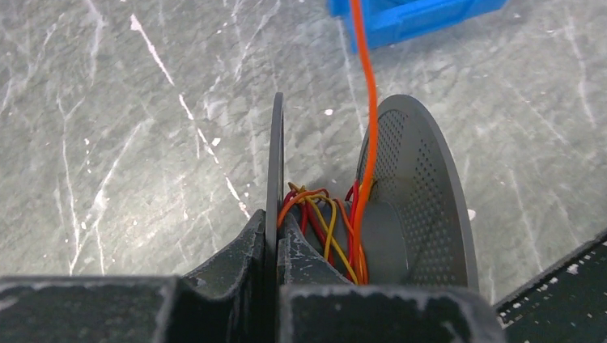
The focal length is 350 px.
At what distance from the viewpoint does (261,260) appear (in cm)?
9.8

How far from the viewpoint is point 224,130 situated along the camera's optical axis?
0.338 metres

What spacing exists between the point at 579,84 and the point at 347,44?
0.230 meters

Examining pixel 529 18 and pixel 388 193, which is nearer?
pixel 388 193

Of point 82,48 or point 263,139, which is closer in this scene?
point 263,139

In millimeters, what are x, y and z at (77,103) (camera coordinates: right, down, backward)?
(-230, -70, -345)

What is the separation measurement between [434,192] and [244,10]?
1.042ft

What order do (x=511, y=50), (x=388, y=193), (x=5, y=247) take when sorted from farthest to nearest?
(x=511, y=50)
(x=5, y=247)
(x=388, y=193)

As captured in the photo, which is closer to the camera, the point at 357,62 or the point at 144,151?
the point at 144,151

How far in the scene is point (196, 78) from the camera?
35.2 cm

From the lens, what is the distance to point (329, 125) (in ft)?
1.112

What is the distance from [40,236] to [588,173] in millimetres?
511

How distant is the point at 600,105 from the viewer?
34.4 centimetres

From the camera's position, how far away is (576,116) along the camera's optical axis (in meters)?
0.342

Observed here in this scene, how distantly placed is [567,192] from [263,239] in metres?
0.330

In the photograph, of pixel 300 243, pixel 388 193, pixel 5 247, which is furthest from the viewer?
pixel 5 247

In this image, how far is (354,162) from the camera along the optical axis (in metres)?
0.330

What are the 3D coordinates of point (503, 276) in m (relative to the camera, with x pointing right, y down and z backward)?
(0.173, 0.091, -0.305)

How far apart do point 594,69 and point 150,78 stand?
17.45 inches

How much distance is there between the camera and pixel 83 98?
1.137ft

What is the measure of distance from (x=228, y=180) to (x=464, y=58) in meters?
0.264

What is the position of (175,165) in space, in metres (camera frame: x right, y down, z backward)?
(-0.123, -0.006, -0.329)

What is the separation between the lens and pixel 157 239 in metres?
0.312
